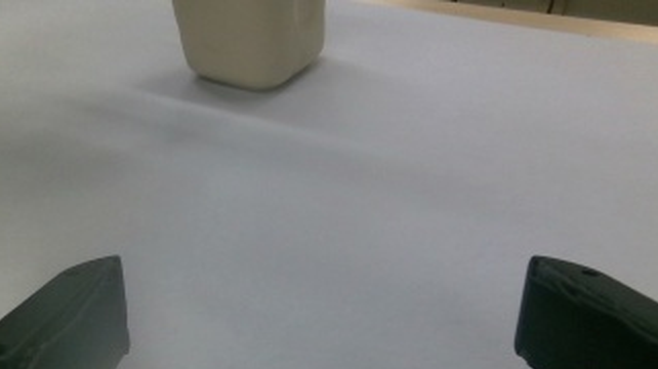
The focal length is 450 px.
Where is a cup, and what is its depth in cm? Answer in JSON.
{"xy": [251, 37], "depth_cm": 26.1}
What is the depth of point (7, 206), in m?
0.22
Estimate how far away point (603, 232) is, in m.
0.18
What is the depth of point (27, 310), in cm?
7.1
